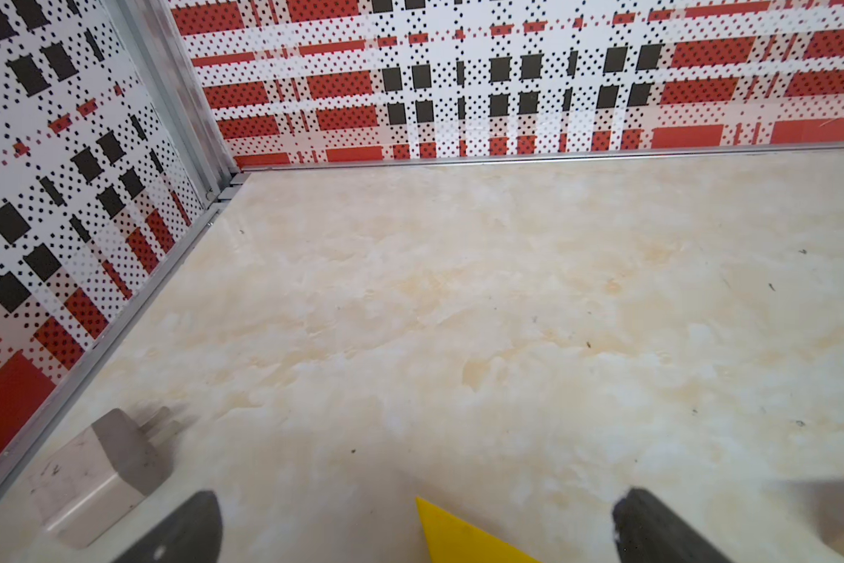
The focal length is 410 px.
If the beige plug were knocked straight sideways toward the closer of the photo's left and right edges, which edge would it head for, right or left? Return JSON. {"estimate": "left"}
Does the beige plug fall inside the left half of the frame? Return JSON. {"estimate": "yes"}
